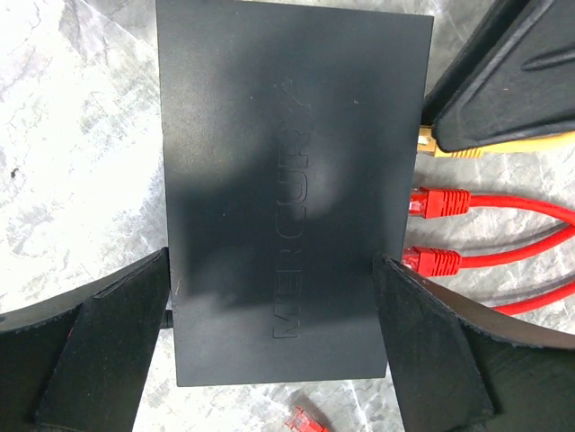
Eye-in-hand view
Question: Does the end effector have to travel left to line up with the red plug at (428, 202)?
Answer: No.

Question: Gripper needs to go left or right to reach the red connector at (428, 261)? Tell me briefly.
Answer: My answer: right.

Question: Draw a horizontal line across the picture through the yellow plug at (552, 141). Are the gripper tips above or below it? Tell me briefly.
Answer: The gripper tips appear below the yellow plug at (552, 141) in the picture.

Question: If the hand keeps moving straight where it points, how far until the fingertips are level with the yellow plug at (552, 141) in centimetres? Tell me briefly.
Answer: Roughly 2.8 centimeters ahead of the tips.

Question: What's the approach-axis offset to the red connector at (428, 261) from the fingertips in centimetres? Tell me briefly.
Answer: About 0.9 centimeters along the axis.

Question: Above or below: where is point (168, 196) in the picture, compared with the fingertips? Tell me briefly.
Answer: In the picture, point (168, 196) is above the fingertips.

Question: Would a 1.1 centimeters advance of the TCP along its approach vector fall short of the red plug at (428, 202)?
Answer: Yes.

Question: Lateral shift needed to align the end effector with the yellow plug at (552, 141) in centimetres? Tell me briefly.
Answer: Close to 10.8 centimeters to the right.

